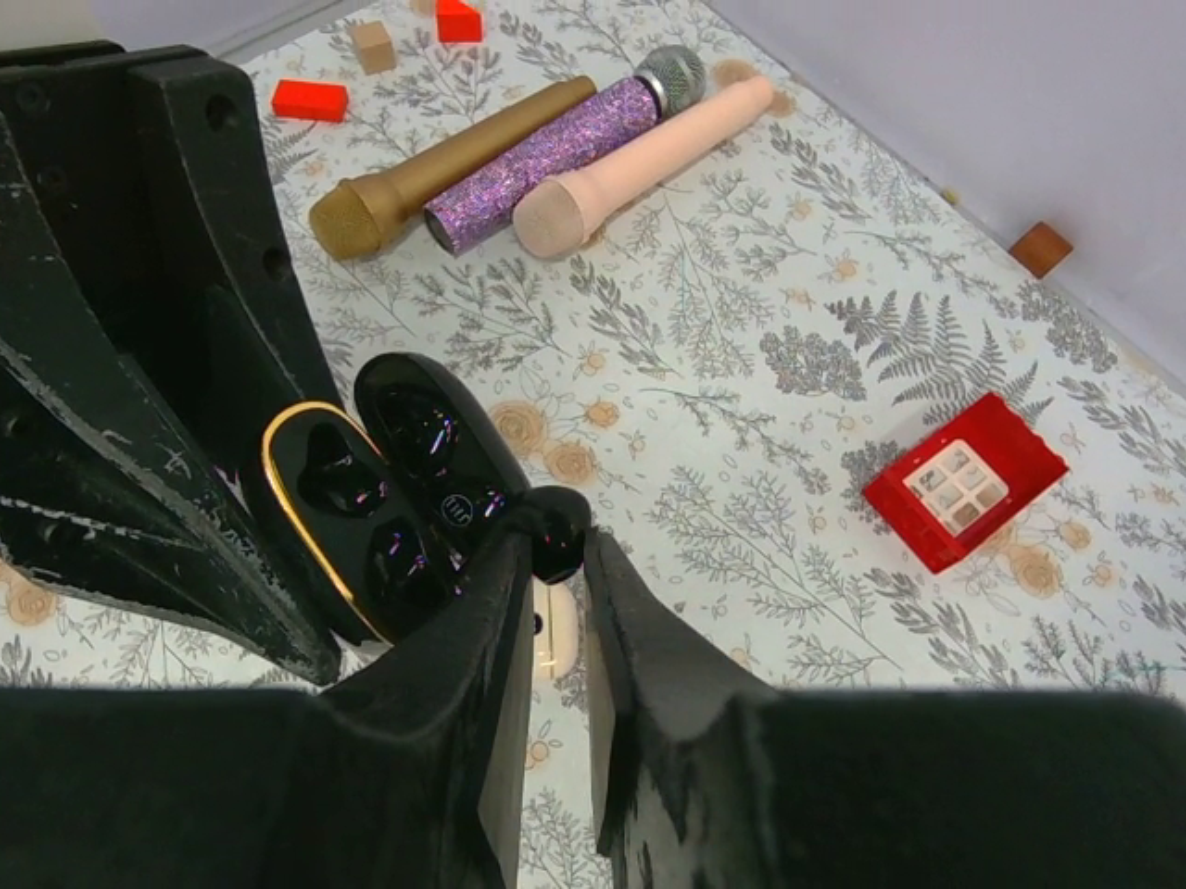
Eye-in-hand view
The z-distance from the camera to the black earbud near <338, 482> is 15.3 centimetres.
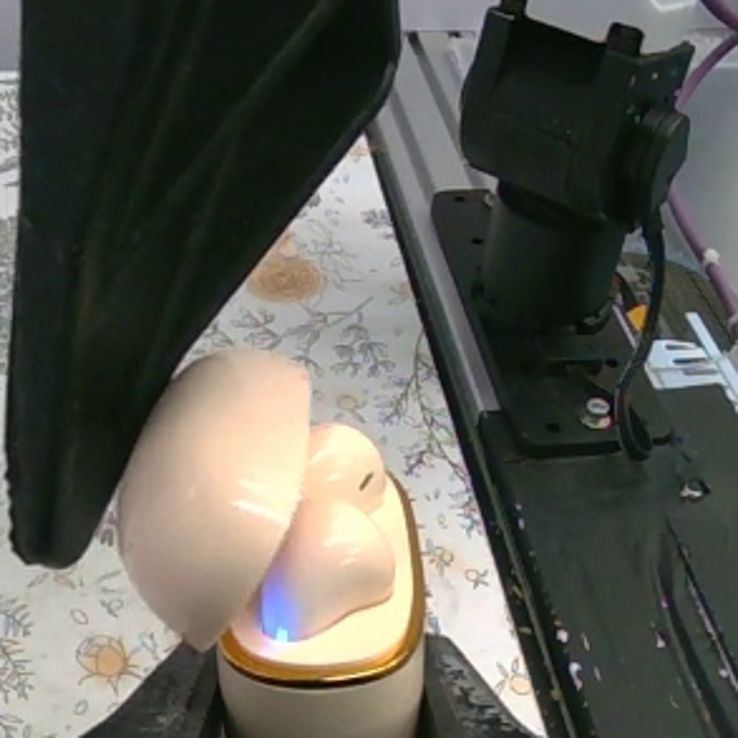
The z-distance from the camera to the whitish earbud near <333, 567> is 11.2 centimetres.
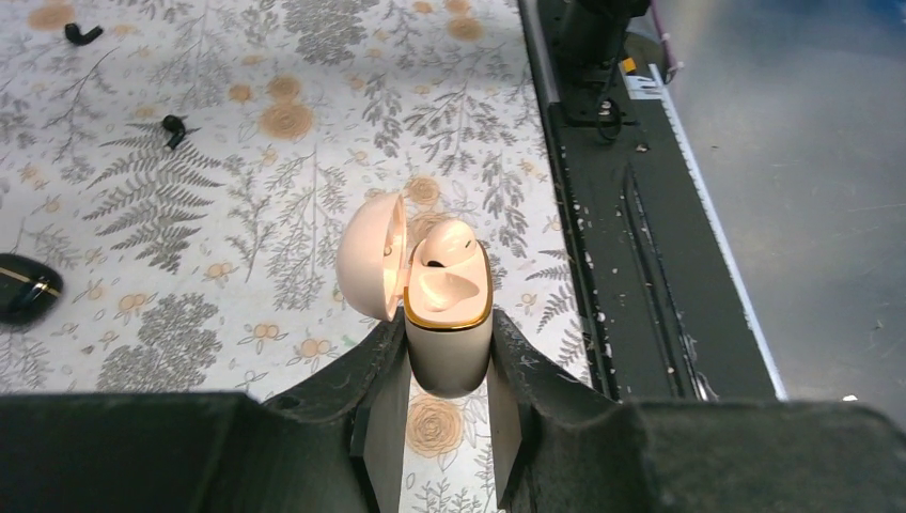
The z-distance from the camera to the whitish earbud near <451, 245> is 13.1 centimetres.
